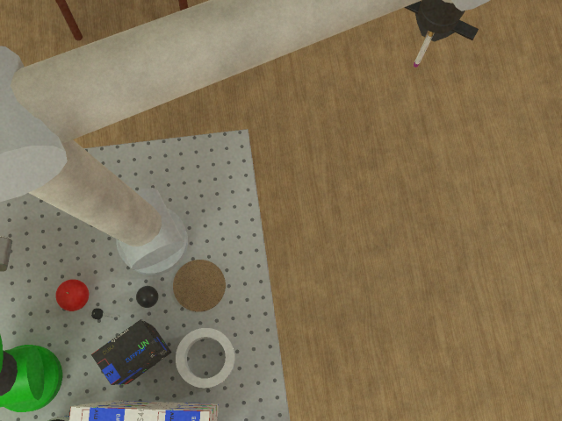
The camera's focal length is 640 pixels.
Prompt: How far into the scene is the ball, counting from the camera?
A. 1.22 metres B. 10.93 metres C. 5.26 metres D. 2.53 metres
Response: A

Prompt: Find the true width of the coaster.
A. 0.10 metres B. 0.06 metres
Response: A

Prompt: How much is the distance from the box located at x=131, y=353 to the ball located at x=147, y=296?
A. 0.16 metres B. 0.08 metres
Response: A

Prompt: depth from camera for the box located at x=131, y=353
A. 1.55 metres B. 1.08 metres
Response: B

Prompt: how wide would u say the roll of tape is
A. 0.20 metres B. 0.06 metres C. 0.11 metres
Response: C

